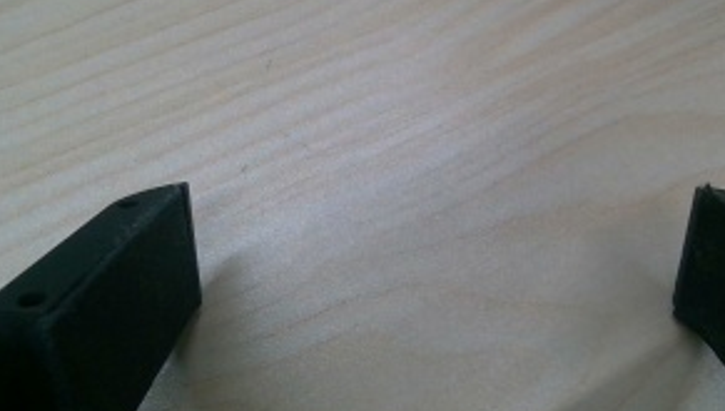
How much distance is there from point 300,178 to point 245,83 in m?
0.028

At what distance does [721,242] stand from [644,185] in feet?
0.115

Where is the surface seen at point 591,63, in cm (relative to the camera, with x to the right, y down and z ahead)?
(5.3, -3.3, 12.1)

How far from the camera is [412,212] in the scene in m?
0.109

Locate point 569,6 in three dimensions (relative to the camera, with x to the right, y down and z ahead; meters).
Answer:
(0.051, -0.049, 0.128)

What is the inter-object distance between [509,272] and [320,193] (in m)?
0.041

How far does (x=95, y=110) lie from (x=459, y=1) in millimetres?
89

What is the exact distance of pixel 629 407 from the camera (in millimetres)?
91

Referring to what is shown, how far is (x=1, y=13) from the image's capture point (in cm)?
13.7

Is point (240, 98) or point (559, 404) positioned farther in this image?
point (240, 98)

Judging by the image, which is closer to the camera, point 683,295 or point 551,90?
point 683,295

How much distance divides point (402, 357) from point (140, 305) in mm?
45

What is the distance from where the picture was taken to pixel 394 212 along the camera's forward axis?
0.110 metres

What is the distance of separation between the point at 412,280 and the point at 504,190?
27 millimetres

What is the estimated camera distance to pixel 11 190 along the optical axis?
0.116m

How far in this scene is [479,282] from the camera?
102mm

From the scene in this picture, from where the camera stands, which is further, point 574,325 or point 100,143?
point 100,143

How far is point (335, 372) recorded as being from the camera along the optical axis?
0.097 metres

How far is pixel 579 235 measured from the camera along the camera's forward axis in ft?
0.344

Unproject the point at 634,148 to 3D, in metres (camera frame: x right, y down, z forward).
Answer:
(0.058, -0.012, 0.112)

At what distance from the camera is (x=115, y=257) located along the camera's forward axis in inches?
2.79
